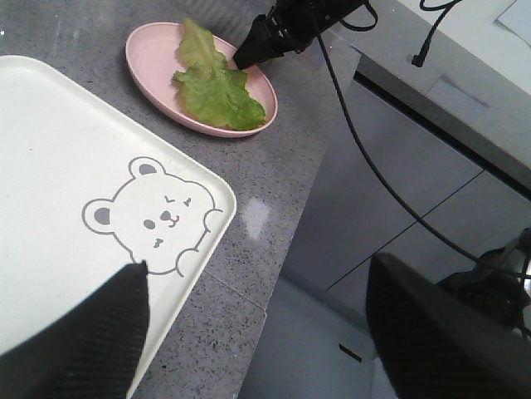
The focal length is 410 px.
How big is the sideways gap from the hand to the tray at column 100, row 195, and which way? Measure in cm. -> left: 12.8 centimeters
Give the along-axis distance from the fingertip plane to the tray at column 100, row 195. Measure in cm. -> 22.6 centimeters
how far till the fingertips are even with the lettuce leaf
Measure in cm. -> 39.2 centimeters
Is the pointing axis of your fingers within 3 centimeters of the lettuce leaf? Return a boolean. -> false
